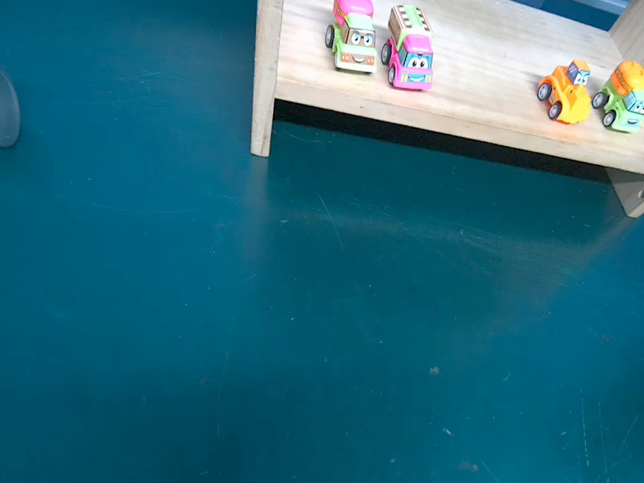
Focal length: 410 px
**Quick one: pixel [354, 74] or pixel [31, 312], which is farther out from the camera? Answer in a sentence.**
I think pixel [354, 74].

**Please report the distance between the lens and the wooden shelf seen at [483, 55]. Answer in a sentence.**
The wooden shelf seen at [483, 55] sits about 36.5 cm away.

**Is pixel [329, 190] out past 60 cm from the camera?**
No

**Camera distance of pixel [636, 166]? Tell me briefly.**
34.7 cm.

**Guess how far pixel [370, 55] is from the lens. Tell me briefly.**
30.2 cm, roughly.

